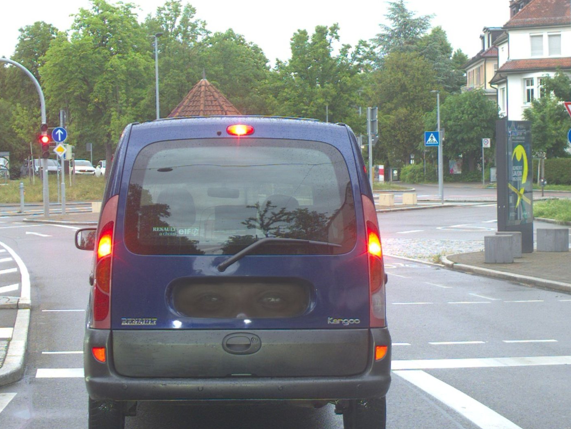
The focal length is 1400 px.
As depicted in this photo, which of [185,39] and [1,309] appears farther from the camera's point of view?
[185,39]

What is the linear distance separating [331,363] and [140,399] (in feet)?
3.18

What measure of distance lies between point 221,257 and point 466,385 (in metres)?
3.99

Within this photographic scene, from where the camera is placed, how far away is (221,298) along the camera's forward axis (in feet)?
23.0

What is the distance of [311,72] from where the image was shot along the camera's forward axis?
7829 centimetres

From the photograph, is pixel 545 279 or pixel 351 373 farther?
pixel 545 279

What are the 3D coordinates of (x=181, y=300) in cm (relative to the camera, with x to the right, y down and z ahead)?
(-52, 43, 703)

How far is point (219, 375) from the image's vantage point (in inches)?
275

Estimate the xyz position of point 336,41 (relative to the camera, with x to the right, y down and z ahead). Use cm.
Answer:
(280, -941, 7705)

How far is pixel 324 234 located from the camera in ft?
23.6

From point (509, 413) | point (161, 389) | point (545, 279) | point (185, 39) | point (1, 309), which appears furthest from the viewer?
point (185, 39)

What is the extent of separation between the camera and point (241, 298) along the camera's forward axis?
7.02 metres

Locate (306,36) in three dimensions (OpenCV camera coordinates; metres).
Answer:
(1.18, -9.89, 78.27)

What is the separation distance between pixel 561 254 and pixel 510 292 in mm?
7795

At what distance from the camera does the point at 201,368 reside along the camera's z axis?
6970mm

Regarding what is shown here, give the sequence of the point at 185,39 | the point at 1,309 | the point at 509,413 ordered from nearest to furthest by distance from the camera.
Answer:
the point at 509,413
the point at 1,309
the point at 185,39

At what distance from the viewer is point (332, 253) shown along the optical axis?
708cm

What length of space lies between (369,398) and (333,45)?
7355cm

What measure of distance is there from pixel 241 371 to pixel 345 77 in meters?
72.2

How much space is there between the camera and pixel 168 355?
22.6 feet

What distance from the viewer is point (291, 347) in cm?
705

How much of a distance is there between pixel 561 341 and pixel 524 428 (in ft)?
14.7

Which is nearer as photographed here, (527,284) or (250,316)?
(250,316)
